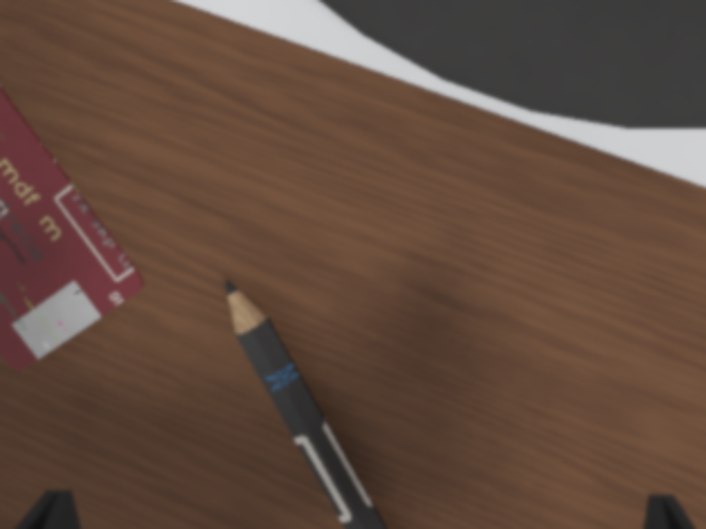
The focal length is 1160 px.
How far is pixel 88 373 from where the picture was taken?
31.2 cm

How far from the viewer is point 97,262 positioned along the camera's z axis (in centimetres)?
29.5

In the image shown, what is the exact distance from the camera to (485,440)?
0.273 m

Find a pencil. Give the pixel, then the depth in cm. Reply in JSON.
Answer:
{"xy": [331, 467], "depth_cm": 28.3}

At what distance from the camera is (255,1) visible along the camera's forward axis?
0.825ft

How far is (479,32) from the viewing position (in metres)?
0.216
